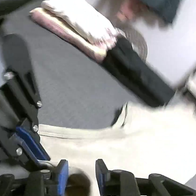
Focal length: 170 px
the surface at (188, 123) distance from lens	421 millimetres
more distant: the surface at (133, 27) or the dark garment at pixel (136, 74)	the surface at (133, 27)
range to the surface at (158, 11)	1318 millimetres
lens-to-surface at (80, 124) distance	260 millimetres
the surface at (151, 61) distance from viewpoint	1710 millimetres
range the surface at (133, 27) to the dark garment at pixel (136, 74)	1449 millimetres
the surface at (136, 101) depth estimate	392 millimetres
